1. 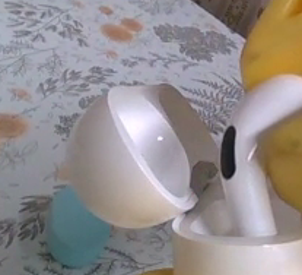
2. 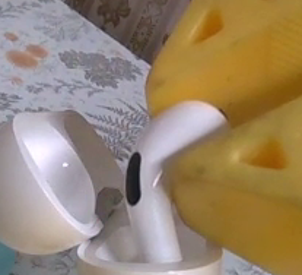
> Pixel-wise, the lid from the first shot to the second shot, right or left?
Left
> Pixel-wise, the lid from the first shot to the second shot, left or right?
Left
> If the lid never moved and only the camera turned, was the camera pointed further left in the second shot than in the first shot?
No
